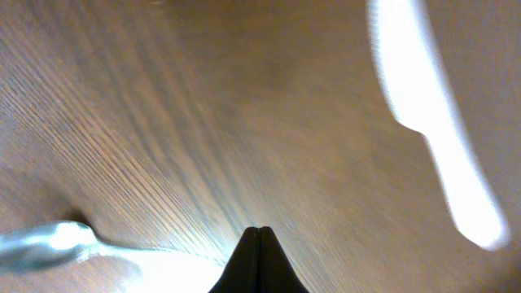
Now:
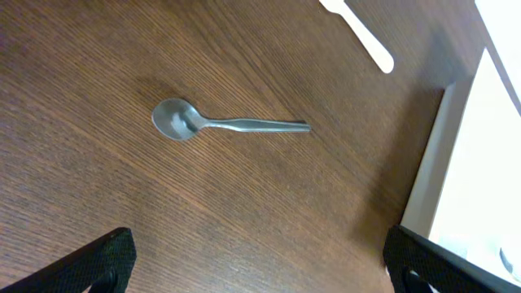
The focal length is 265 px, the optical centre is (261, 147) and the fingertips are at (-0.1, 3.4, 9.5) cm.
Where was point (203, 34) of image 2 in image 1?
[139, 129]
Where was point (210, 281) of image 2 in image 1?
out of view
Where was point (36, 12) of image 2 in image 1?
out of view
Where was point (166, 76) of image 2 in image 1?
[56, 177]
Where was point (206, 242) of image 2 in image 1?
out of view
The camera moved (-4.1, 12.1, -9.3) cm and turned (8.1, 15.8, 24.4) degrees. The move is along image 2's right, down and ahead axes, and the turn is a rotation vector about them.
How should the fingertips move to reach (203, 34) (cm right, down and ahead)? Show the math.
Same point in image 1: (139, 129)
Lens distortion: small
Without the rotation = (139, 129) rotated by (-8.1, -15.8, -24.4) degrees = (47, 247)
Parallax in y = 247 − 34 = 213 px
Pixels from centre = 247 − 147 = 100 px
Depth = (focal length × move down − pixels from centre × move ahead) / parallax = (265 × 12.1 − 100 × (-9.3)) / 213 = (3206.5 − (-930)) / 213 = 4136.5 / 213 = 19.4 cm
Right of the camera = (x − centre x) × depth / focal length = (203 − 261) × 19.4 / 265 = -4.2 cm
Down from the camera = (y − centre y) × depth / focal length = (34 − 147) × 19.4 / 265 = -8.3 cm
From the fingertips = (right, down, depth) − fingertips = (-4.2, -8.3, 19.4) − (-0.1, 3.4, 9.5) = (-4.1, -11.7, 9.9) cm
Between the fingers? no
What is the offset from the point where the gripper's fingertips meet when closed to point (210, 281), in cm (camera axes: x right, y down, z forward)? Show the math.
Same point in image 1: out of view, so can't triangulate
Depth ≈ 19.2 cm
Right of the camera = (x − centre x) × depth / focal length = (210 − 261) × 19.2 / 265 = -3.7 cm
Down from the camera = (y − centre y) × depth / focal length = (281 − 147) × 19.2 / 265 = 9.7 cm
From the fingertips = (right, down, depth) − fingertips = (-3.7, 9.7, 19.2) − (-0.1, 3.4, 9.5) = (-3.6, 6.3, 9.7) cm
Between the fingers? no
